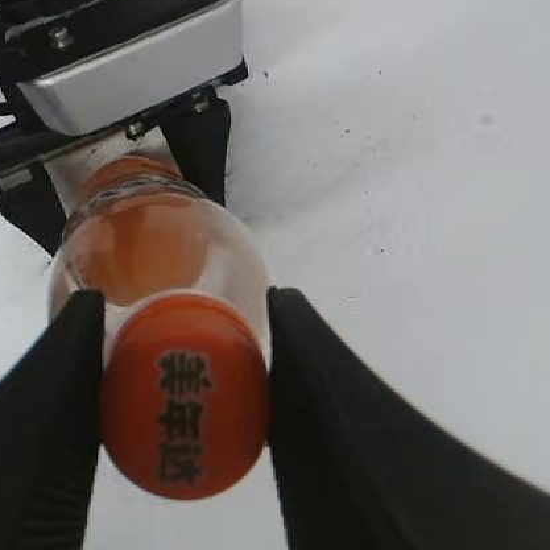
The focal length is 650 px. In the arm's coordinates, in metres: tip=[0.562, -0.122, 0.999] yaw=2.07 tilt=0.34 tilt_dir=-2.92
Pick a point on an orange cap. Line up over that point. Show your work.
Orange cap: at (185, 395)
Spot straight below the gripper: (188, 344)
Gap right in the image ≈ -0.002 m
Gap up in the image ≈ -0.004 m
Image right, in the arm's axes = (cos(yaw), sin(yaw)) = (cos(2.07), sin(2.07)) = (-0.479, 0.878)
Image up, in the arm's axes = (-sin(yaw), cos(yaw)) = (-0.878, -0.479)
Move = gap right × image right + gap up × image up = -0.002 × (-0.479, 0.878) + (-0.004) × (-0.878, -0.479) = (0.004, 0.000) m
Goal = tip + move = (0.562, -0.122) + (0.004, 0.000) = (0.566, -0.122) m
Distance to move = √(0.004² + 0.000²) = 0.004 m
Lined up before the move (within 0.02 m)? 0.004 < 0.02, so yes
